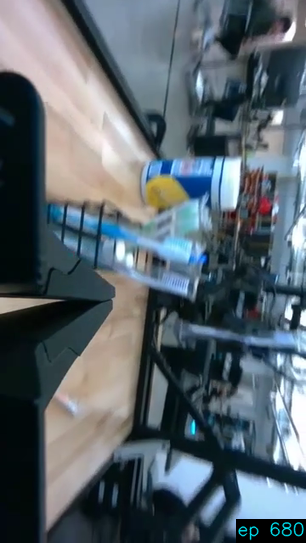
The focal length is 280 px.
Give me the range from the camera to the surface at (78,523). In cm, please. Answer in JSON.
{"result_cm": 87.0}
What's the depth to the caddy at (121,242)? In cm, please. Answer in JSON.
{"result_cm": 33.3}
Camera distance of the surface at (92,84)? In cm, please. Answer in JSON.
{"result_cm": 45.8}
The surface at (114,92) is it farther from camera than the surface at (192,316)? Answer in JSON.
{"result": false}
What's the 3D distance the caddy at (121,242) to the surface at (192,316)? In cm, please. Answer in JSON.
{"result_cm": 46.3}
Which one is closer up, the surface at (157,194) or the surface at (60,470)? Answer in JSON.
{"result": "surface at (60,470)"}
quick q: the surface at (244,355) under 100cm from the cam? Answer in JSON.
{"result": true}
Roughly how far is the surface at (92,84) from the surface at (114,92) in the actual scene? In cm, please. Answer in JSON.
{"result_cm": 7.7}
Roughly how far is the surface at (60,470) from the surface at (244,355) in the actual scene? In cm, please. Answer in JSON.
{"result_cm": 40.0}
